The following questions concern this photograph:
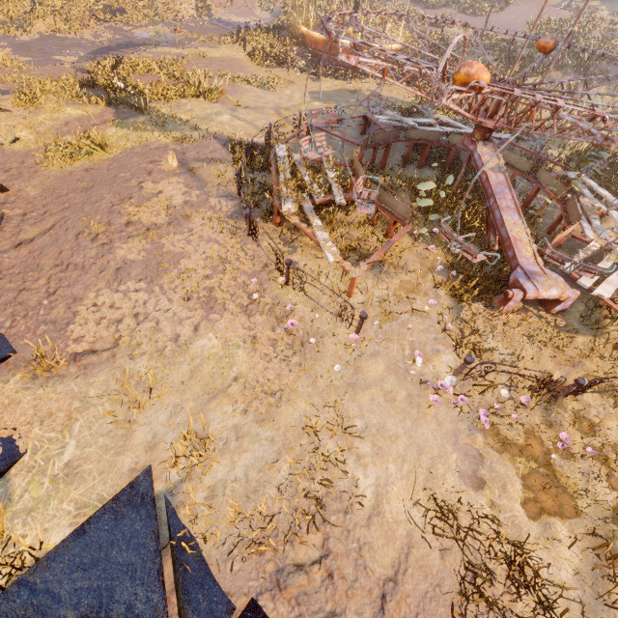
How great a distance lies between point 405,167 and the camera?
42.1ft

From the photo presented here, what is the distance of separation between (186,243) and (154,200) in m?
2.13

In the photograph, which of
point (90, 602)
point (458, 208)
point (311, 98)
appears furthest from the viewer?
point (311, 98)

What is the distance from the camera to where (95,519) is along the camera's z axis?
3.91 meters

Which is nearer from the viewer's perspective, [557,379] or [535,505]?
[535,505]

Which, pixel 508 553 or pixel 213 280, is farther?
pixel 213 280

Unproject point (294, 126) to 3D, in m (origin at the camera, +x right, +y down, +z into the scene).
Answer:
(-0.67, -8.15, 13.84)

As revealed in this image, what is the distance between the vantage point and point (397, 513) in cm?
443

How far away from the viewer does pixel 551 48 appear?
9.81 meters

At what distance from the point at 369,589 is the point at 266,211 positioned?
27.0 ft

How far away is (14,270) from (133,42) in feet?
77.4

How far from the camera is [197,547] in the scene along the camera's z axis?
13.7 feet

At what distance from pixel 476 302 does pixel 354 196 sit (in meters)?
3.90

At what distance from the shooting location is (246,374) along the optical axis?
5.54m

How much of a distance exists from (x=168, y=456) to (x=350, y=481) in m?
2.82

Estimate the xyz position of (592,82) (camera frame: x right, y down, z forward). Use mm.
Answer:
(20551, -16420, 22406)

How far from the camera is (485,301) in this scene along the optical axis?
7.55 metres

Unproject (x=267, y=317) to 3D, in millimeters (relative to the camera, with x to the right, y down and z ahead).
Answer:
(-850, 170, 6402)

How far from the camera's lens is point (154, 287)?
658 centimetres

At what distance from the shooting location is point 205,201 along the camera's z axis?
8844 millimetres

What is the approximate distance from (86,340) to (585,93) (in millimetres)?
13090

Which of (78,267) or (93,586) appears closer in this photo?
(93,586)

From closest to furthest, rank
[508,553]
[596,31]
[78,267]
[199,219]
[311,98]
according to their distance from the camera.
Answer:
[508,553]
[78,267]
[199,219]
[311,98]
[596,31]
